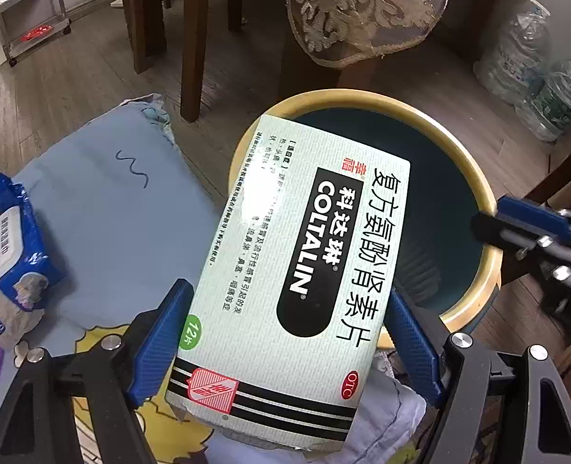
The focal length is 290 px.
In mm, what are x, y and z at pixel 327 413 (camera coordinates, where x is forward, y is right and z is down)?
(90, 15, 66)

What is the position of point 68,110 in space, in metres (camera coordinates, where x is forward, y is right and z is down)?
(0.585, -0.608, -0.323)

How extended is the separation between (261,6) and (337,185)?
1258mm

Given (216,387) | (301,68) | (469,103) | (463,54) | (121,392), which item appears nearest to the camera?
(121,392)

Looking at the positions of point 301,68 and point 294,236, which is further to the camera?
point 301,68

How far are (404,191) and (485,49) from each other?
1.335 meters

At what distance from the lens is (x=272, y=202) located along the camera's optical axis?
0.109 meters

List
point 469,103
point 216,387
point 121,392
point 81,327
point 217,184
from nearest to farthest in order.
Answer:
1. point 121,392
2. point 216,387
3. point 81,327
4. point 217,184
5. point 469,103

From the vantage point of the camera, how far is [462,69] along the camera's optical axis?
0.927m

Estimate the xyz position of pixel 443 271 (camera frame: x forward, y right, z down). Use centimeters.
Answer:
(28.8, 17.5, 4.7)

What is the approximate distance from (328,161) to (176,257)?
0.487ft

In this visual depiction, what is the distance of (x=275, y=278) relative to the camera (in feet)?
0.335

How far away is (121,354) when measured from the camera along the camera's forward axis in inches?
2.69

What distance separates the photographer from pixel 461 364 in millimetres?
63

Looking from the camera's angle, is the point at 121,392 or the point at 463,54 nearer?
the point at 121,392

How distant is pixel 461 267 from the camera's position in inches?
9.89

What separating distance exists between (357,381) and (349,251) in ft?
0.161

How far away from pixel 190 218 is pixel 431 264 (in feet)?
0.908

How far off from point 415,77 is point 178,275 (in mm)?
972

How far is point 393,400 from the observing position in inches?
7.38

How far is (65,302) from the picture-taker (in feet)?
0.592

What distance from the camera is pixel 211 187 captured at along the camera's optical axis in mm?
533

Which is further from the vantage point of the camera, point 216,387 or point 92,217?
point 92,217
